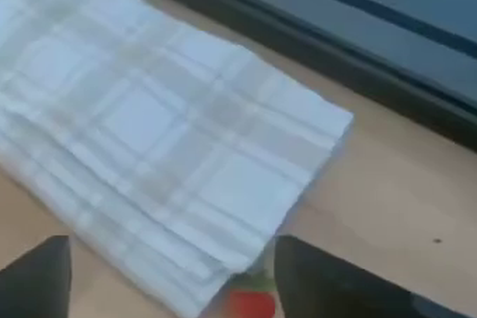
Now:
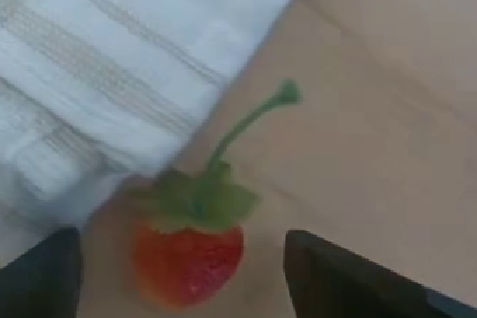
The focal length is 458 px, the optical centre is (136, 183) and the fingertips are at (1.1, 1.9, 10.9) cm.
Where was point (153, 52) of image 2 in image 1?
[239, 226]
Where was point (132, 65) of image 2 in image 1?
[231, 231]
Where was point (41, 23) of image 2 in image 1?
[194, 216]
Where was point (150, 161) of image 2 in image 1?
[241, 267]
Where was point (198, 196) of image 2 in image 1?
[256, 280]
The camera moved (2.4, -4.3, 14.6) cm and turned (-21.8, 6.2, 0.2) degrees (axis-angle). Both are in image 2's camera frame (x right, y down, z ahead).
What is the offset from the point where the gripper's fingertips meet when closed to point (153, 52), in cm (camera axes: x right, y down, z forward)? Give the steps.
Match in image 1: (239, 226)
Lens distortion: small, but the point shifts too little to triangulate reliably
Depth ≈ 9.2 cm
Right of the camera = (x − centre x) × depth ÷ focal length = (153 − 136) × 9.2 ÷ 458 = 0.3 cm
Down from the camera = (y − centre y) × depth ÷ focal length = (52 − 183) × 9.2 ÷ 458 = -2.6 cm
Offset = (right, down, depth) − fingertips = (0.3, -2.6, 9.2) − (1.1, 1.9, 10.9) = (-0.8, -4.5, -1.7) cm
Between the fingers? no
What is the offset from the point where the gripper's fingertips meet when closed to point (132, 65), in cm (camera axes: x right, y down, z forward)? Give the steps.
Match in image 1: (231, 231)
Lens distortion: small
Corrected for the turn = (231, 231) rotated by (21.8, -6.2, -0.2) degrees = (182, 53)
Parallax in x = 182 − 132 = 50 px
Pixels from centre = 182 − 136 = 46 px
Depth = (focal length × move right − pixels from centre × move ahead) ÷ parallax = (458 × 2.4 − 46 × 14.6) ÷ 50 = (1099.2 − 671.6) ÷ 50 = 427.6 ÷ 50 = 8.6 cm
Right of the camera = (x − centre x) × depth ÷ focal length = (132 − 136) × 8.6 ÷ 458 = -0.1 cm
Down from the camera = (y − centre y) × depth ÷ focal length = (65 − 183) × 8.6 ÷ 458 = -2.2 cm
Offset = (right, down, depth) − fingertips = (-0.1, -2.2, 8.6) − (1.1, 1.9, 10.9) = (-1.2, -4.1, -2.3) cm
Between the fingers? no
